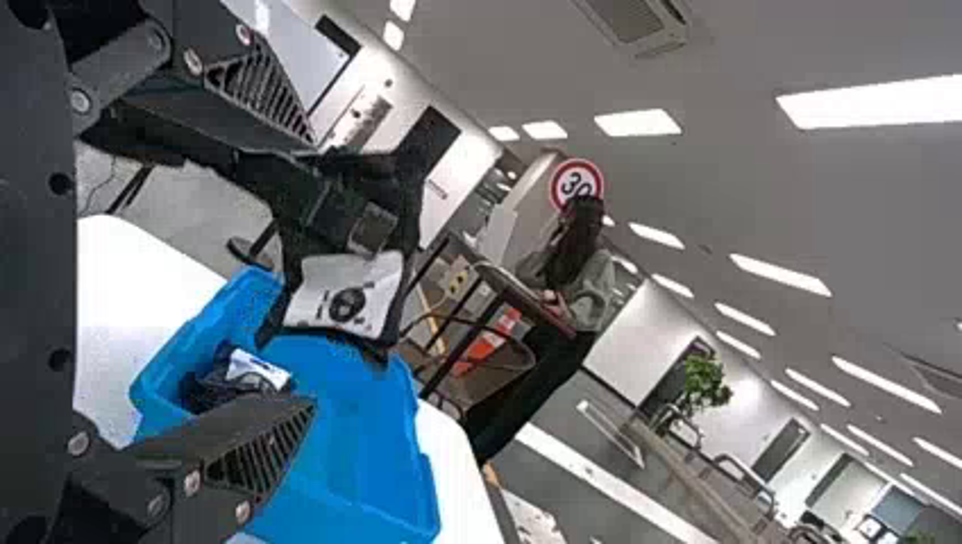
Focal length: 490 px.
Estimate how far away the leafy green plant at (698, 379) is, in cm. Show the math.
Real size ≈ 70.6 cm
Edges: (689, 355), (708, 406)
Size in pixels = √((708 - 689)² + (406 - 355)²) = 54 px
Depth = focal length · real size / size in pixels = 490 · 70.6 / 54 = 640.6 cm
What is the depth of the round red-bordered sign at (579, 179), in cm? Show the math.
Real size ≈ 38.7 cm
Edges: (549, 189), (599, 173)
Size in pixels = √((599 - 549)² + (189 - 173)²) = 52 px
Depth = focal length · real size / size in pixels = 490 · 38.7 / 52 = 364.7 cm
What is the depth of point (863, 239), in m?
3.386
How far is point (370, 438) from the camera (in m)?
0.533
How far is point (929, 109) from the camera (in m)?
2.095
